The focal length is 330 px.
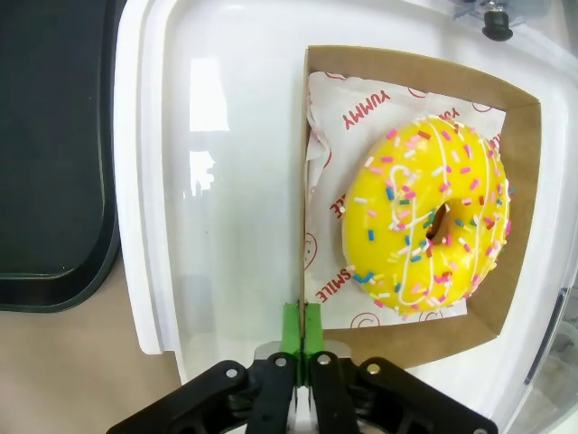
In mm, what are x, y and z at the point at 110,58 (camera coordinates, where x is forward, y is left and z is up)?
(118, 80, 74)

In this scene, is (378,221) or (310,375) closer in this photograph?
(310,375)

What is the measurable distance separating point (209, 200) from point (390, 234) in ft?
0.242

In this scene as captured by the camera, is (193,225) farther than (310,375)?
Yes

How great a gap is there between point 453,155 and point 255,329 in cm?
12.1

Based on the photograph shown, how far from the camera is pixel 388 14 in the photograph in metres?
0.125

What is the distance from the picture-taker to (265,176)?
13.4cm

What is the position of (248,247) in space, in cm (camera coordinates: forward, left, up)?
(14.2, 1.8, -1.0)

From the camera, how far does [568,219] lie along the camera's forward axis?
0.186m

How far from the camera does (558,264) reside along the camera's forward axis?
194 millimetres

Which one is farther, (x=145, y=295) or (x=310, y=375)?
(x=145, y=295)

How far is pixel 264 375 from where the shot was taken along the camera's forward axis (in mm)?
91

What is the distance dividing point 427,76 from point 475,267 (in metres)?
0.088

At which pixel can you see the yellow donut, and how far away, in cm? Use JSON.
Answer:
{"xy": [426, 216], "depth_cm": 12.1}

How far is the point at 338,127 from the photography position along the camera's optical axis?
133 millimetres

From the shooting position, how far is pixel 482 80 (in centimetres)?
12.0

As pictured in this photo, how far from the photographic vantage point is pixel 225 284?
0.476 feet

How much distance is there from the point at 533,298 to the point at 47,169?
337 mm
